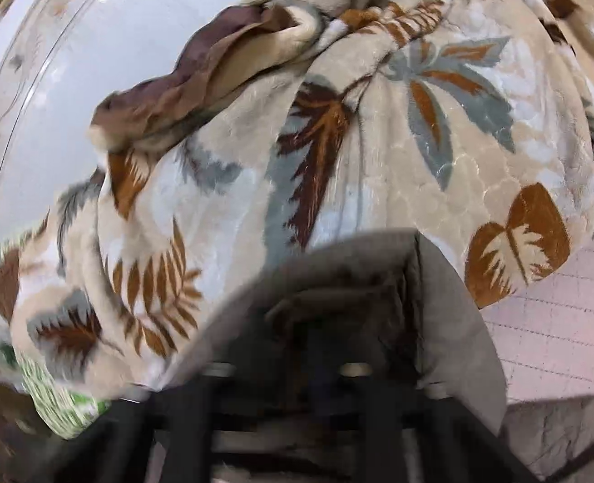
Farther one, pixel (205, 148) or pixel (148, 160)?
pixel (148, 160)

What's the depth of pixel (164, 277) in this frame? Report lengths in cm. Digits only.
24.6

Could you estimate how far pixel (154, 317) is from the camera? Report lengths in cm. Digits only.
23.2

Need depth of pixel (165, 161) from the camera. Report lengths in cm. Digits only.
23.8

Which sits closer to the camera, pixel (514, 256) or pixel (70, 404), in this frame?
pixel (514, 256)

